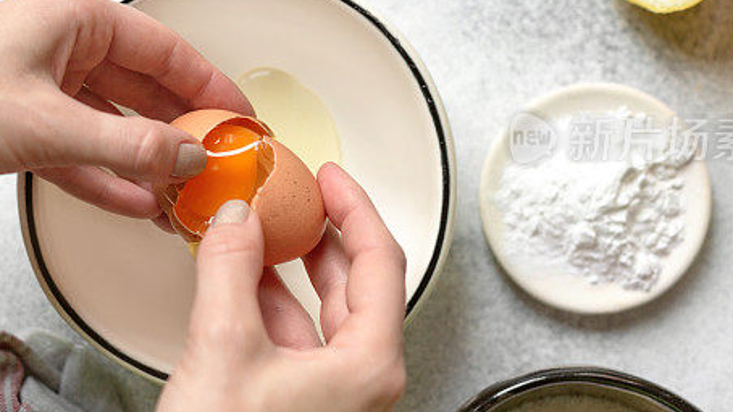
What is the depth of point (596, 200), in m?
0.69
